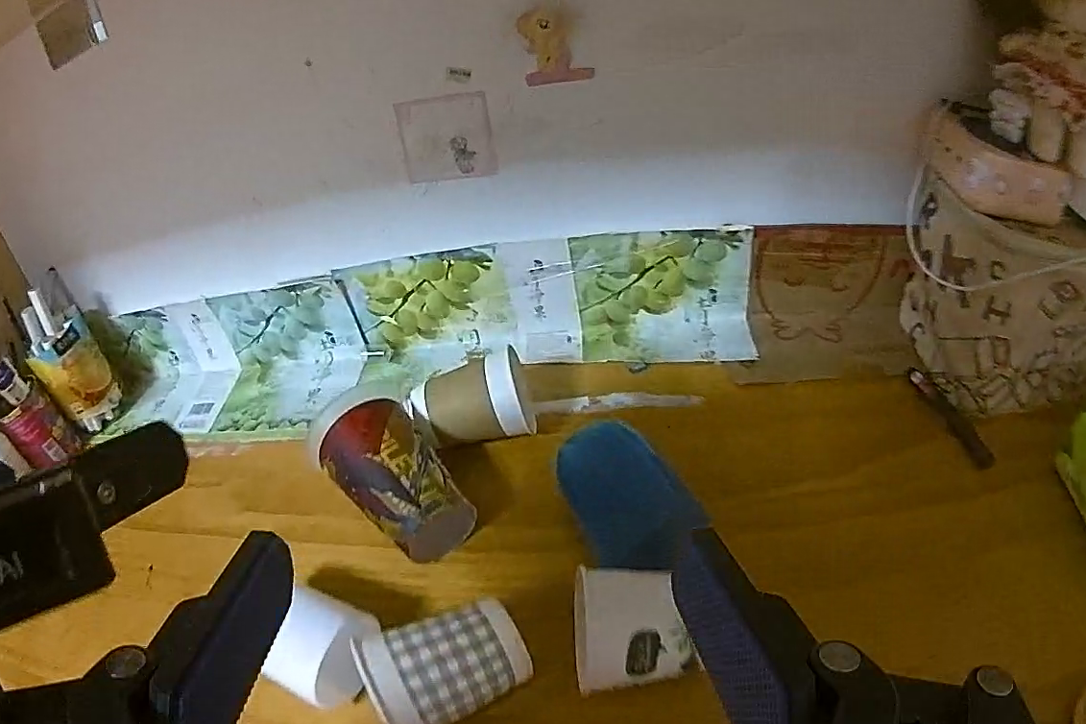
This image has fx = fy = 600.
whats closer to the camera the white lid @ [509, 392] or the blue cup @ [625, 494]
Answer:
The blue cup
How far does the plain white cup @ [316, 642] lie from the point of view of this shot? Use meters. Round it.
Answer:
0.30 m
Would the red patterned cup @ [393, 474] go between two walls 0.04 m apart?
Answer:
No
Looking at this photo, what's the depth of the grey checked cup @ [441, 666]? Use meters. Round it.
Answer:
0.27 m
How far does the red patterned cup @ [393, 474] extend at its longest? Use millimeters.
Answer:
122 mm
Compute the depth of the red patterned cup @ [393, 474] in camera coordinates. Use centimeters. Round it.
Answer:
37 cm
